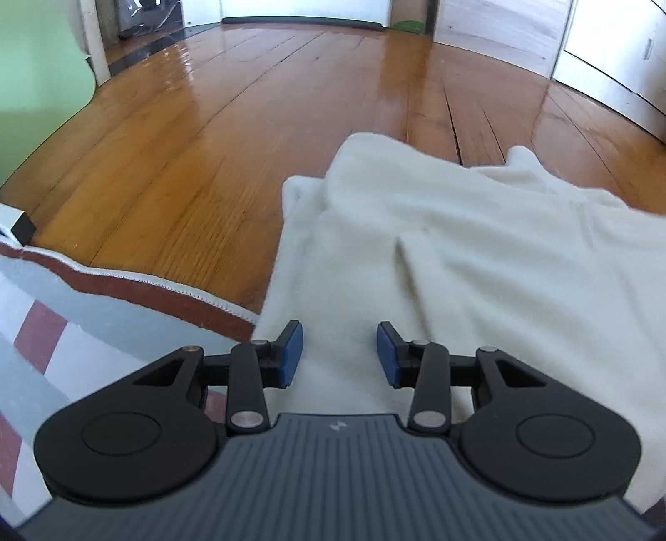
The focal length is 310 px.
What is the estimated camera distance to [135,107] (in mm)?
441

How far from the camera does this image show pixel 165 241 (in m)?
0.247

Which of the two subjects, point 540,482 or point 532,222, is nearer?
point 540,482

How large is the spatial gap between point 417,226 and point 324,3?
120.6cm

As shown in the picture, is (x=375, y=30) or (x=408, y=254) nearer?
(x=408, y=254)

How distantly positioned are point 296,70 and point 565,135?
20.93 inches

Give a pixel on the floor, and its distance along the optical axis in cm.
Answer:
[208, 146], 33.7 cm

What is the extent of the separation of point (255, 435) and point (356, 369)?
96mm

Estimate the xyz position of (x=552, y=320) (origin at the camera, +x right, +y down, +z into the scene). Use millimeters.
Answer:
(136, 32, 161)

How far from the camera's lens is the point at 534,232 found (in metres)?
0.199

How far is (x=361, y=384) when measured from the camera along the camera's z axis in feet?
0.479

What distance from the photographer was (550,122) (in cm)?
46.3

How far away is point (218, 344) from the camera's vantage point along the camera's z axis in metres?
0.200

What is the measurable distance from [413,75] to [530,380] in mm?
625

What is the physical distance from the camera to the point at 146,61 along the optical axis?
0.692 m

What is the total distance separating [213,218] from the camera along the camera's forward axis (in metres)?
0.264

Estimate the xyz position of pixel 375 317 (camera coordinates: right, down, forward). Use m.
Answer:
(0.020, 0.025, 0.159)

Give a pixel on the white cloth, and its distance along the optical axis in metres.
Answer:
[458,250], 0.187 metres

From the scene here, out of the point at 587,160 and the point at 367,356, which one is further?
the point at 587,160
